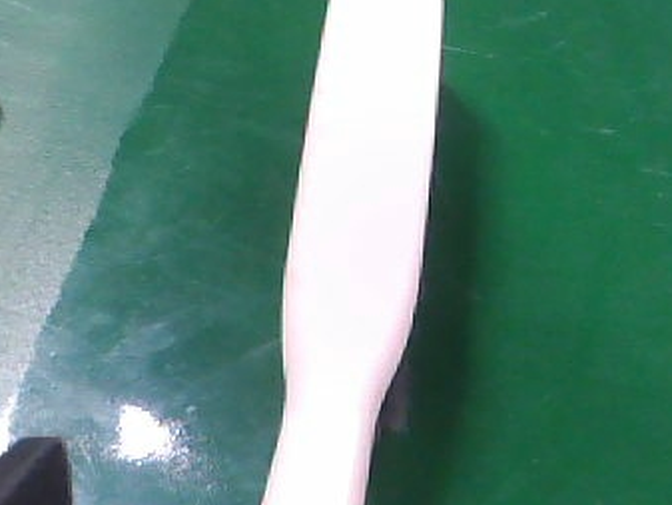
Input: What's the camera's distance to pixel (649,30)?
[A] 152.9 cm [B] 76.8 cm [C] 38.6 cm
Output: [C] 38.6 cm
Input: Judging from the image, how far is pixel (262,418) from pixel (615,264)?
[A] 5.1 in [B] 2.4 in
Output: [A] 5.1 in
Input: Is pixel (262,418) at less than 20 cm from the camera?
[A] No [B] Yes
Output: [A] No
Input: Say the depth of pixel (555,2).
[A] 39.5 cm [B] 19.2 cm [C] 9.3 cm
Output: [A] 39.5 cm
